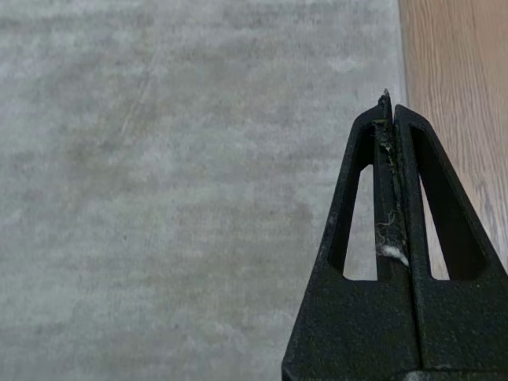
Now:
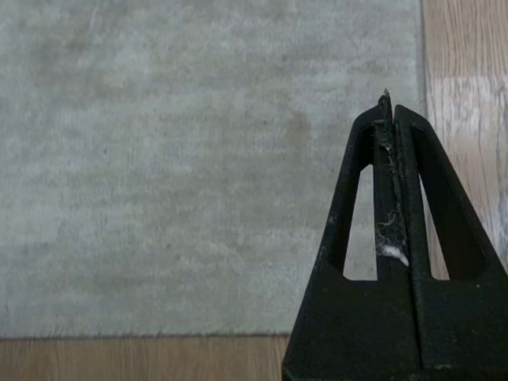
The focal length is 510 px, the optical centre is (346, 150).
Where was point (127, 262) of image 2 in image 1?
[136, 342]
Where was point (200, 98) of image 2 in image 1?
[215, 191]
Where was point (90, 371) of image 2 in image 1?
out of view
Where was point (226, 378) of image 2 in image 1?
out of view
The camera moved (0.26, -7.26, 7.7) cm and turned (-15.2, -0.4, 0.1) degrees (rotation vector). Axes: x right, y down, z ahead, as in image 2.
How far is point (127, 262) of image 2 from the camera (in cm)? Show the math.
Match in image 1: (136, 342)
Lens distortion: small
With the camera's turn undone = (136, 342) rotated by (15.2, 0.4, -0.1) degrees = (153, 199)
Disparity in y = 199 − 262 = -63 px
Pixels from centre = 199 − 150 = 49 px
Depth = (focal length × move down − pixels from centre × move ahead) / disparity = (510 × (-7.26) − 49 × 7.7) / (-63) = (-3702.6 − 377.3) / (-63) = -4079.9 / (-63) = 64.8 cm
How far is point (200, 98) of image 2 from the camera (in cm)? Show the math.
Match in image 1: (215, 191)
Lens distortion: small
With the camera's turn undone = (215, 191) rotated by (15.2, 0.4, -0.1) degrees = (217, 55)
Disparity in y = 55 − 98 = -43 px
Pixels from centre = 55 − 150 = -95 px
Depth = (focal length × move down − pixels from centre × move ahead) / disparity = (510 × (-7.26) − (-95) × 7.7) / (-43) = (-3702.6 − (-731.5)) / (-43) = -2971.1 / (-43) = 69.1 cm
